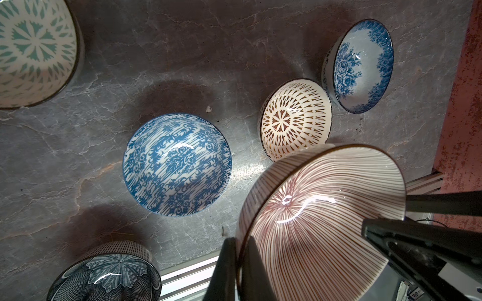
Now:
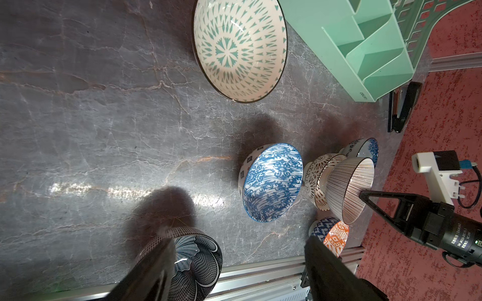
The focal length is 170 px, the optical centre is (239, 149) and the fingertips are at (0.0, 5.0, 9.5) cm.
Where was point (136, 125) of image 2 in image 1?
[5, 171]
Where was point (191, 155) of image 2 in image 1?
[87, 172]
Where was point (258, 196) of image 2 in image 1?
[195, 181]
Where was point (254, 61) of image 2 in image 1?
[71, 29]
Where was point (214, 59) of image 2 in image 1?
[24, 60]
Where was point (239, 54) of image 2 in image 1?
[53, 33]
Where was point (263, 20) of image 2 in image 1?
out of view
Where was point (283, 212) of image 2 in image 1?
[220, 192]
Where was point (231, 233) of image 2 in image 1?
[192, 224]
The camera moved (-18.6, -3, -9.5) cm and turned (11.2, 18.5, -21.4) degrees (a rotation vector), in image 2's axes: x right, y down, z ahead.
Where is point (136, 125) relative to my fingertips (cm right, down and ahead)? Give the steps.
Match in image 1: (5, 171)
Lens distortion: small
With the camera's turn undone = (5, 171) rotated by (-11.2, -18.5, 21.4) degrees = (-280, 56)
Disparity in x = -280 - 136 = -416 px
Pixels from centre = -280 - 239 = -519 px
Depth = (focal length * move right - pixels from centre * move ahead) / disparity = (170 * (-18.6) - (-519) * (-9.5)) / (-416) = (-3162 - 4930.5) / (-416) = -8092.5 / (-416) = 19.5 cm
Right of the camera = (x - centre x) * depth / focal length = (136 - 239) * 19.5 / 170 = -11.8 cm
Down from the camera = (y - centre y) * depth / focal length = (125 - 149) * 19.5 / 170 = -2.8 cm
Offset = (right, down, depth) - fingertips = (-11.8, -2.8, 19.5) - (0.0, 5.0, 9.5) = (-11.8, -7.8, 10.0) cm
Between the fingers? no
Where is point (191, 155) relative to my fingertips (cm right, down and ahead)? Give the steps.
Match in image 1: (87, 172)
Lens distortion: small
With the camera's turn undone = (87, 172) rotated by (-11.2, -18.5, 21.4) degrees = (-67, 124)
Disparity in x = -67 - 191 = -258 px
Pixels from centre = -67 - 239 = -306 px
Depth = (focal length * move right - pixels from centre * move ahead) / disparity = (170 * (-18.6) - (-306) * (-9.5)) / (-258) = (-3162 - 2907) / (-258) = -6069 / (-258) = 23.5 cm
Right of the camera = (x - centre x) * depth / focal length = (191 - 239) * 23.5 / 170 = -6.6 cm
Down from the camera = (y - centre y) * depth / focal length = (155 - 149) * 23.5 / 170 = 0.8 cm
Offset = (right, down, depth) - fingertips = (-6.6, 0.8, 23.5) - (0.0, 5.0, 9.5) = (-6.6, -4.2, 14.0) cm
Between the fingers? no
